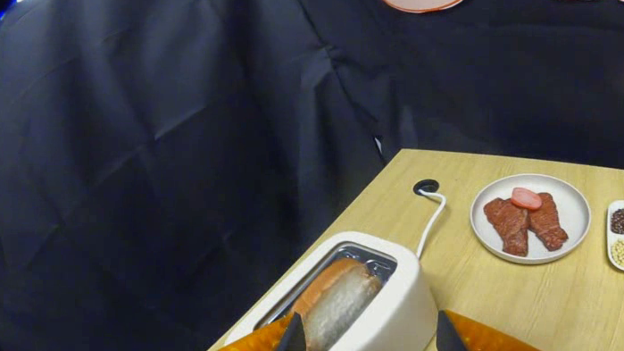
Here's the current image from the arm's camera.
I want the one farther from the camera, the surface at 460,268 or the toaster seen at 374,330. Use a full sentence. Comparing the surface at 460,268 with the toaster seen at 374,330, the object at greater depth is the surface at 460,268.
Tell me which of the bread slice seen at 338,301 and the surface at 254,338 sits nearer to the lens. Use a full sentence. When the bread slice seen at 338,301 and the surface at 254,338 are compared by distance to the camera, the closer is the surface at 254,338.
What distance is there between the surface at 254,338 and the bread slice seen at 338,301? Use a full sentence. The actual distance between the surface at 254,338 and the bread slice seen at 338,301 is close to 10.6 cm.
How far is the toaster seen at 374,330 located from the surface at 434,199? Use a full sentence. The distance of the toaster seen at 374,330 from the surface at 434,199 is about 40.2 cm.
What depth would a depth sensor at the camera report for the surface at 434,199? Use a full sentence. Relative to the camera, the surface at 434,199 sits at a depth of 53.9 cm.
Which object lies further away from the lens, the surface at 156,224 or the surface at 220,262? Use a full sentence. Between the surface at 156,224 and the surface at 220,262, the object deeper in the scene is the surface at 220,262.
